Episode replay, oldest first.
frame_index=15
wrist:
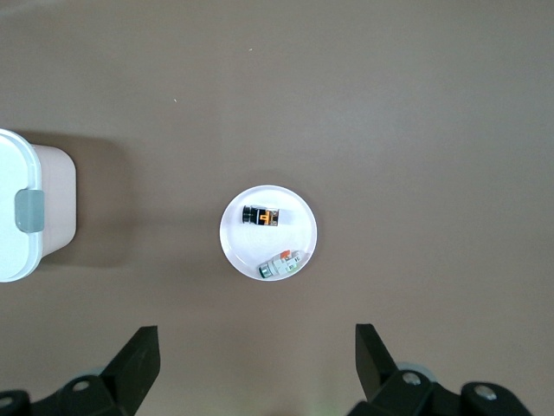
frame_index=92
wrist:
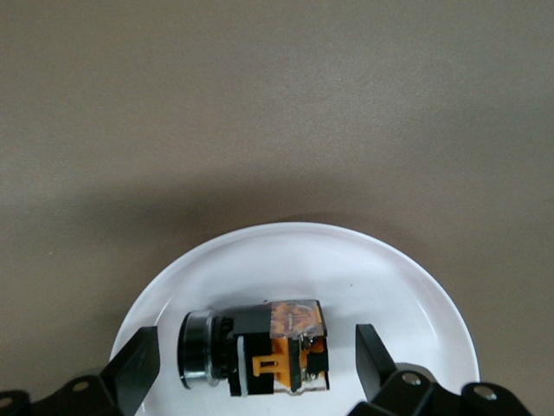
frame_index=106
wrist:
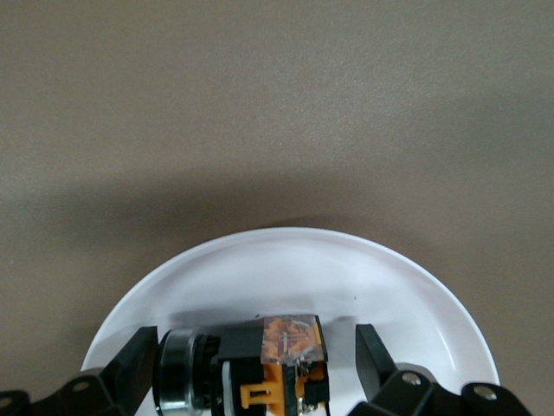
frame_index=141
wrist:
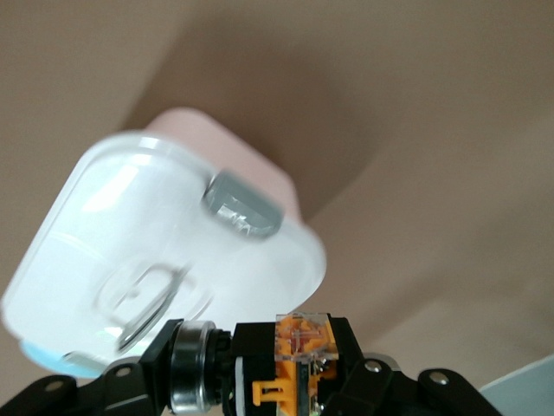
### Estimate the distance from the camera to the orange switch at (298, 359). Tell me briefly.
11.8 cm, roughly.

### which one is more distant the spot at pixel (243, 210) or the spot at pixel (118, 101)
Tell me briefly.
The spot at pixel (118, 101).

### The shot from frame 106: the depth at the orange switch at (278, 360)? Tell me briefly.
That's 12.2 cm.

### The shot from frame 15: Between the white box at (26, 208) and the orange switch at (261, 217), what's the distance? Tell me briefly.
They're about 36.7 cm apart.

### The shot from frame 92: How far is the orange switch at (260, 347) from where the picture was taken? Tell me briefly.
I'd say 14.4 cm.

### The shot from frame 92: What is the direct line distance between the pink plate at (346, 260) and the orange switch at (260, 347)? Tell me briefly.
~5.7 cm

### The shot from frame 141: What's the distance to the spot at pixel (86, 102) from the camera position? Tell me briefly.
It's roughly 37.1 cm from the lens.

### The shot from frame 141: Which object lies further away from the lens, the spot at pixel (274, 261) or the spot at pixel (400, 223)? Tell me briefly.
The spot at pixel (400, 223).

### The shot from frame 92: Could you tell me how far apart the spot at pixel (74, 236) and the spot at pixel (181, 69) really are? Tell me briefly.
Just about 10.0 cm.

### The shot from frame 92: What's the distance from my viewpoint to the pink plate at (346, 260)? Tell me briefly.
16.3 cm.

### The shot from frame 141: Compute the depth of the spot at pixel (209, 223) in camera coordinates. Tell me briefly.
Somewhere near 27.4 cm.

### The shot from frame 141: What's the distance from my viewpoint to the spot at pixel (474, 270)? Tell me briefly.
52.7 cm from the camera.

